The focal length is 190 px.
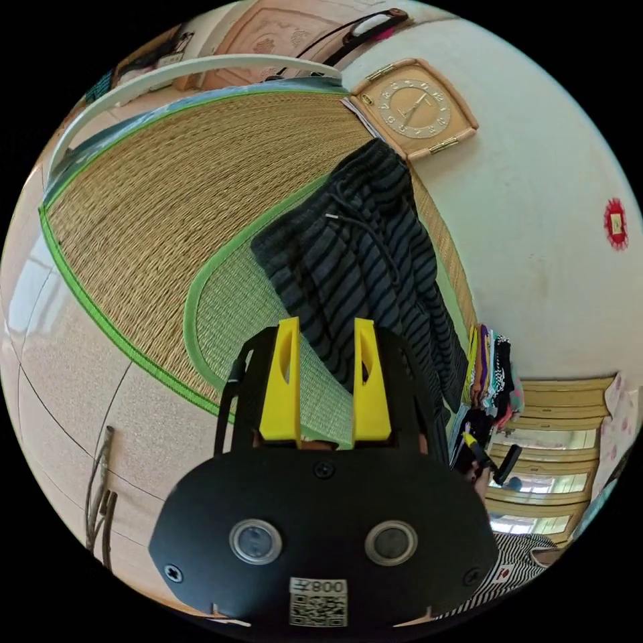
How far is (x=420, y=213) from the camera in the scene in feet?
2.239

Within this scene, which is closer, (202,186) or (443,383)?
(202,186)

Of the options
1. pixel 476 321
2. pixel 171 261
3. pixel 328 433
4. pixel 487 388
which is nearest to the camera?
pixel 171 261

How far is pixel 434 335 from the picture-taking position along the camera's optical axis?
1.956ft

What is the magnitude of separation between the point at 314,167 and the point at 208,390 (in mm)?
507

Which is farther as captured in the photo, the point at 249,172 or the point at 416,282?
the point at 416,282

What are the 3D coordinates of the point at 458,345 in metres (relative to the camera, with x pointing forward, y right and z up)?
(0.845, 0.717, -0.102)

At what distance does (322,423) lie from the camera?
34.5 centimetres

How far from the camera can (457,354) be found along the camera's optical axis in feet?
2.709

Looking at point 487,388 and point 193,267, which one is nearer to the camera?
point 193,267

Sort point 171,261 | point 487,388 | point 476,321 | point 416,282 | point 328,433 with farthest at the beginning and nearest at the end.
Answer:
point 476,321 > point 487,388 > point 416,282 > point 328,433 > point 171,261

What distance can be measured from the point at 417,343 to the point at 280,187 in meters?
0.531

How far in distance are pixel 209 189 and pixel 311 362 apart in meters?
0.349

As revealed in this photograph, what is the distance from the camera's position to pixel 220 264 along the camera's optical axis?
0.242 m

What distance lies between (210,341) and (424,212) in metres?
0.972

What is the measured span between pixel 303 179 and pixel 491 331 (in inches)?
57.89

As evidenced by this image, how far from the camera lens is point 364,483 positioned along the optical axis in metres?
0.043

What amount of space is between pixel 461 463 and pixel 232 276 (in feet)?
4.708

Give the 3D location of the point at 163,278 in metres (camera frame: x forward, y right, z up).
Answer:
(0.193, -0.214, 0.064)

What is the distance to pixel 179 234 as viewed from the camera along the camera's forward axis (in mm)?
204

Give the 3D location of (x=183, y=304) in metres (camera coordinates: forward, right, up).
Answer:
(0.211, -0.188, 0.030)

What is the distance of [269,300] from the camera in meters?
0.291

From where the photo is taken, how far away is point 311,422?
0.328m
